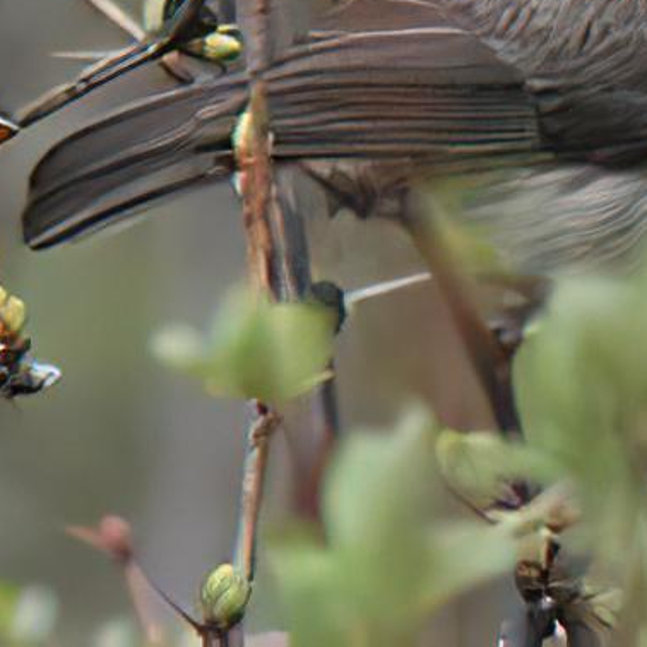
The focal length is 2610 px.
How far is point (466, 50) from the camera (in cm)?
29.9
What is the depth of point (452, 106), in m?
0.296
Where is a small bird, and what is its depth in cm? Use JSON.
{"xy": [593, 21], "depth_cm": 30.0}
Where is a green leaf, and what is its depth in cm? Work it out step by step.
Position in the image: (254, 348)
Endpoints: (156, 355), (329, 343)
Apparent size = √((329 − 156)² + (355 − 343)²) = 173 px
Actual size ≈ 1.4 cm
Depth = focal length × actual size ÷ apparent size = 2610 × 1.4 ÷ 173 = 21.1 cm
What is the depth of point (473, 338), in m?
0.271
